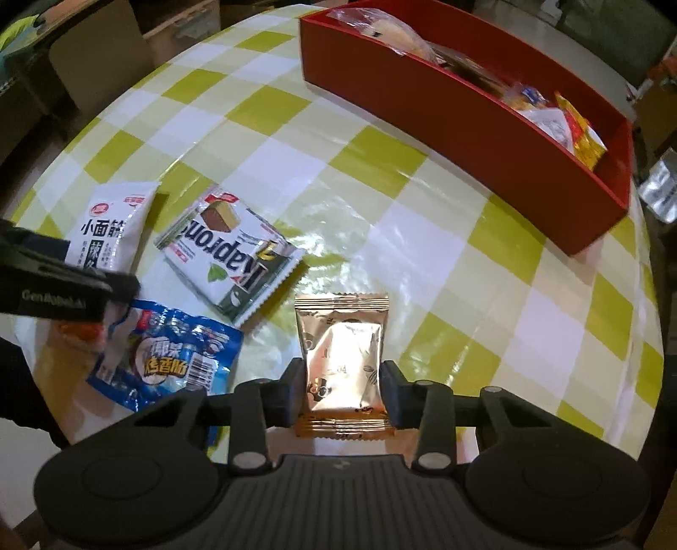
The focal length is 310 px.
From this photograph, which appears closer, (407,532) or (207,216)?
(407,532)

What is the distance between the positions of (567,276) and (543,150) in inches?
3.71

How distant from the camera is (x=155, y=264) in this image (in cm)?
18.6

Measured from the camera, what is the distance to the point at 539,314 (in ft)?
0.590

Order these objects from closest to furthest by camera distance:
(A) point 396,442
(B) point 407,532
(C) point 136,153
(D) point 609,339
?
(B) point 407,532
(A) point 396,442
(D) point 609,339
(C) point 136,153

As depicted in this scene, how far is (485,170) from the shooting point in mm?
201

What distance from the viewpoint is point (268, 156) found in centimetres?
21.6

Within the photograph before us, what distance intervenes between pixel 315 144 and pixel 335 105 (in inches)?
2.14

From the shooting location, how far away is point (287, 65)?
0.261 meters

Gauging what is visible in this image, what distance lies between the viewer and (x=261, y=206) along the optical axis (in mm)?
201

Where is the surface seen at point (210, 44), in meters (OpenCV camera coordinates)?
(-0.170, -0.327, 0.288)

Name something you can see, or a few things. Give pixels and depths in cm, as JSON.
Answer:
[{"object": "long red tray", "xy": [466, 106], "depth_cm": 17.1}, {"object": "blue packet", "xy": [169, 356], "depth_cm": 15.8}, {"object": "gold foil packet", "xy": [341, 334], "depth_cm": 14.5}]

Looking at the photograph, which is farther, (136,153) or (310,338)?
(136,153)

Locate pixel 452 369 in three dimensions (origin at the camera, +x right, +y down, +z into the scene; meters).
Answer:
(0.064, 0.043, 0.169)

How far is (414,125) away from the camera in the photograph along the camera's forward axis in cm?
21.6

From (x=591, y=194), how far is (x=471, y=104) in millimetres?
98

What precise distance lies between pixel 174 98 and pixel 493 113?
29.5 centimetres

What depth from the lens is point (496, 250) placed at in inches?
7.67
